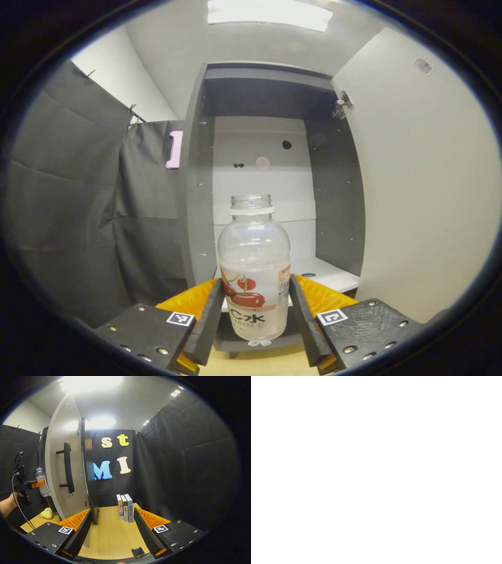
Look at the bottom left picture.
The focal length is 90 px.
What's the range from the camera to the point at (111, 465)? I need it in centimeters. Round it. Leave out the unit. 67
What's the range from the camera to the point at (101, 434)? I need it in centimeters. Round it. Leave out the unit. 74
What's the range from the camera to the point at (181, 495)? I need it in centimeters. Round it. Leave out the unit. 33
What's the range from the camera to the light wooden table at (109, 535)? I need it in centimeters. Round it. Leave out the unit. 21
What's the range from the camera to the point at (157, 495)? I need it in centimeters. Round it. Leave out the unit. 49
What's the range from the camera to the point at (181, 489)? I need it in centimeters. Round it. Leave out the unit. 33
